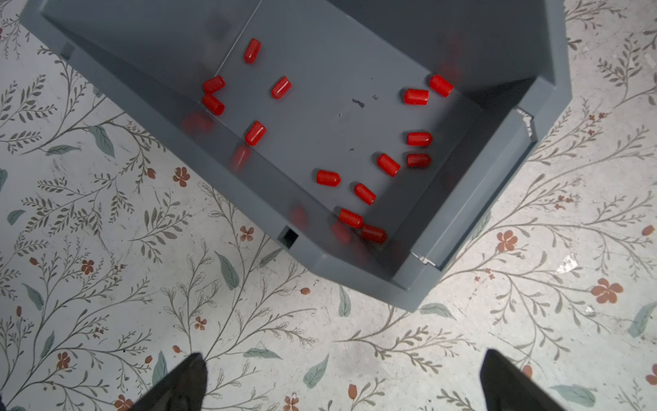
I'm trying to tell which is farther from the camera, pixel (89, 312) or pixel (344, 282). Pixel (89, 312)
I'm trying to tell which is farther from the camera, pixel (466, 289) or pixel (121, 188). Pixel (121, 188)
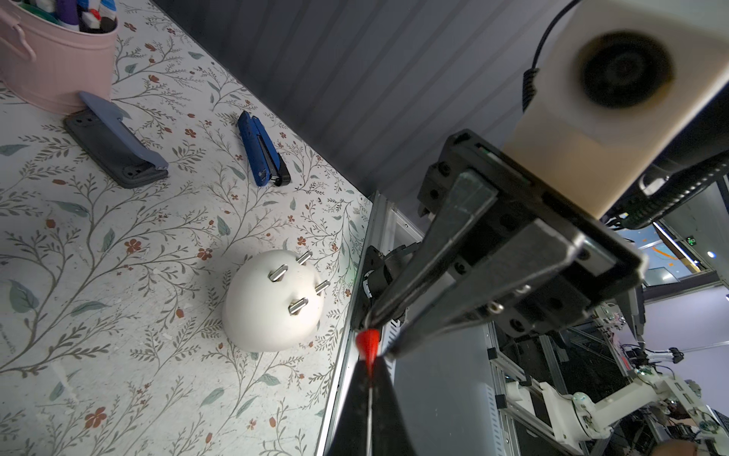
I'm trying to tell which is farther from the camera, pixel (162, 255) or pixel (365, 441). Pixel (162, 255)
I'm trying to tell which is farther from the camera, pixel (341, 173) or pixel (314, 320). Pixel (341, 173)
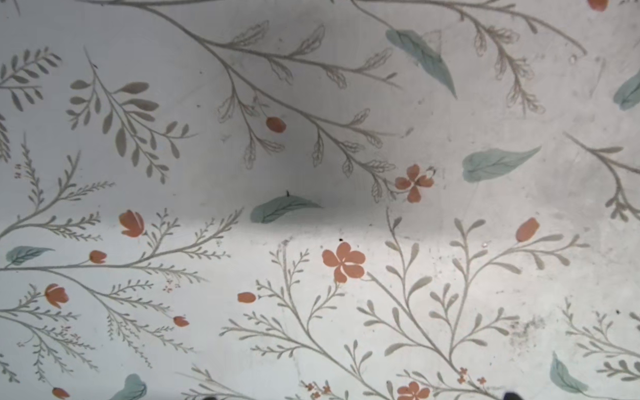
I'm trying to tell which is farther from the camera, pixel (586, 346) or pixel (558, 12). Pixel (586, 346)
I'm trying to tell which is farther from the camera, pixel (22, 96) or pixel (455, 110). Pixel (22, 96)
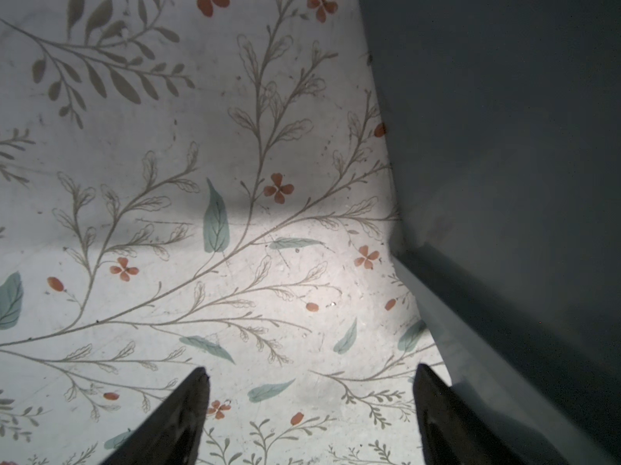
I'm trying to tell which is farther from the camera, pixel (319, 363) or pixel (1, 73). Pixel (319, 363)
